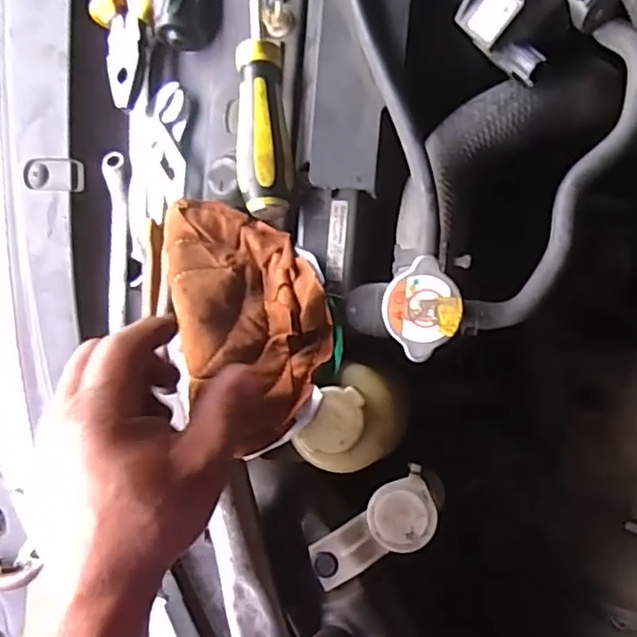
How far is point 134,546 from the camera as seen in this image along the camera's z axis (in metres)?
0.265

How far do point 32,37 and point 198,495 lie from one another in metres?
0.380

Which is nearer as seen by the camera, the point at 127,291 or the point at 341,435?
the point at 341,435

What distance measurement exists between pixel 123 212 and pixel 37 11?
16.2 cm

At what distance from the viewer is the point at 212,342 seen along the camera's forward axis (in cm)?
36.3

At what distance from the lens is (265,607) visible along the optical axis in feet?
1.187

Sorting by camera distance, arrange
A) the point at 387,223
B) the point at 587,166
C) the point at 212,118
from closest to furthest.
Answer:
1. the point at 587,166
2. the point at 387,223
3. the point at 212,118

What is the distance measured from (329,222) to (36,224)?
0.743 feet

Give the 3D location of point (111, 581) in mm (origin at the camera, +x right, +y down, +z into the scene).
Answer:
(-91, 117, 262)

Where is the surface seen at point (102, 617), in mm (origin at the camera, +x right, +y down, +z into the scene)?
(-95, 133, 260)

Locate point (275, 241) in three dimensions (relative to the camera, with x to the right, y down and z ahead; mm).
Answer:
(-26, -48, 394)

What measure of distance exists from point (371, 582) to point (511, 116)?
1.004 feet

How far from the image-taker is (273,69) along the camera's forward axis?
0.384 meters

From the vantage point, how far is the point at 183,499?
0.914ft

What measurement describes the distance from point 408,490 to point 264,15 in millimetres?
320

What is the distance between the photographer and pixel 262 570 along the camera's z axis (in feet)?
1.208

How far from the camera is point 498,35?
0.351m

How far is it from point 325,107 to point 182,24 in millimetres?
125

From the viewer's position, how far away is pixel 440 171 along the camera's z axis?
364mm

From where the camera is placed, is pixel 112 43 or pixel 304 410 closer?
pixel 304 410

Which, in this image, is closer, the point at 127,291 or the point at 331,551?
the point at 331,551

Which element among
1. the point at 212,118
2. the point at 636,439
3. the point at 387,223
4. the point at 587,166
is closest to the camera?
the point at 587,166

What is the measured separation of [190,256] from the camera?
1.266ft
